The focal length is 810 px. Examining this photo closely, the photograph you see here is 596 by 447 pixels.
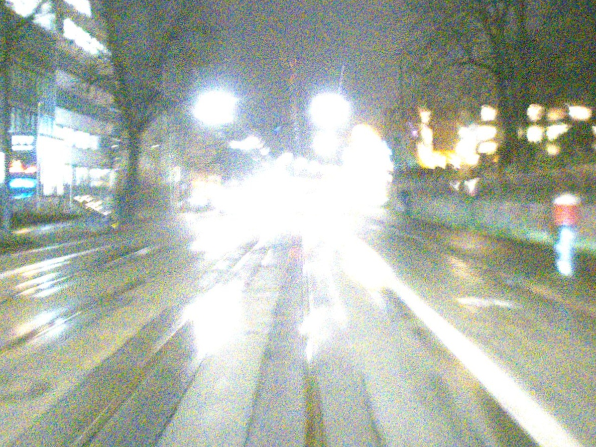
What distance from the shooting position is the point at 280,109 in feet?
199

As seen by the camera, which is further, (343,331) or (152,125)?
(152,125)

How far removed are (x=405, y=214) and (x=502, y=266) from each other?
3019 cm

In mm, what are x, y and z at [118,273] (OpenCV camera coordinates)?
(-3452, 921, 15761)

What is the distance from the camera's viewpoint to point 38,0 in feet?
74.1

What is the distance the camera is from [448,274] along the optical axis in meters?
15.4

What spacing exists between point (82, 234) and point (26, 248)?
895cm

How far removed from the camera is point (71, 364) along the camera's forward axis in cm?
738

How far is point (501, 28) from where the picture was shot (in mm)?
34803

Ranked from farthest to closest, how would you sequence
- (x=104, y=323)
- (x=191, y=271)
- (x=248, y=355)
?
(x=191, y=271)
(x=104, y=323)
(x=248, y=355)

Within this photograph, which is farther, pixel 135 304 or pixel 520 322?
pixel 135 304

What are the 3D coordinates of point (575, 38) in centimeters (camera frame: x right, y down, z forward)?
(889, -563, 2552)

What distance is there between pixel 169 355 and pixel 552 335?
4207 millimetres

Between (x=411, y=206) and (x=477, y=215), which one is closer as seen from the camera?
(x=477, y=215)

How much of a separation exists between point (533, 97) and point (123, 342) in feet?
98.9

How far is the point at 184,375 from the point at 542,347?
11.9 feet

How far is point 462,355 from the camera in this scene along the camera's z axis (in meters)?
7.80

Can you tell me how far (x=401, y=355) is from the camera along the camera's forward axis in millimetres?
7761

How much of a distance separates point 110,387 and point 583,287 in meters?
8.64

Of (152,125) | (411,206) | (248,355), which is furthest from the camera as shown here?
(411,206)

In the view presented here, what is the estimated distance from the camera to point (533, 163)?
77.0ft

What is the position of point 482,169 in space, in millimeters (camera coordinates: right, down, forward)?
(7030, -1979, 30678)

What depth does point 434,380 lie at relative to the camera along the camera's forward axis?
6.72 metres
